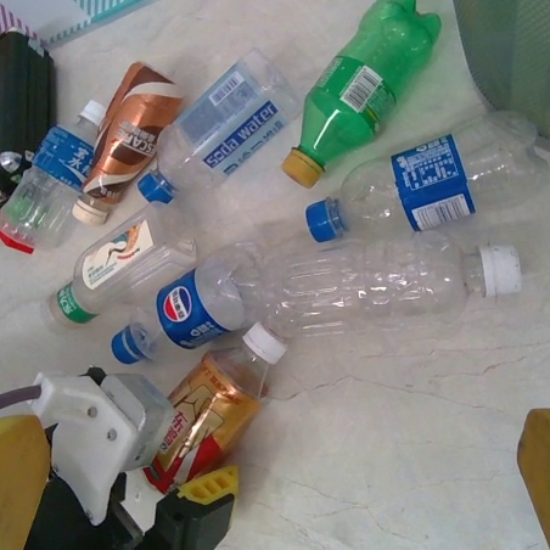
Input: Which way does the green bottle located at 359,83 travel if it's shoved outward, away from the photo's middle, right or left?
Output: Right
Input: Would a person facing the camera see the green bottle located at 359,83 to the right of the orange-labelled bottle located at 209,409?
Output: No
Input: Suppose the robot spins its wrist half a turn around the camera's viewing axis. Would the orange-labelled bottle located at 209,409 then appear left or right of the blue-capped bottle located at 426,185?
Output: Right
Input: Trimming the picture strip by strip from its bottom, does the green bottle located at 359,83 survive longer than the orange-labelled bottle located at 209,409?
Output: Yes
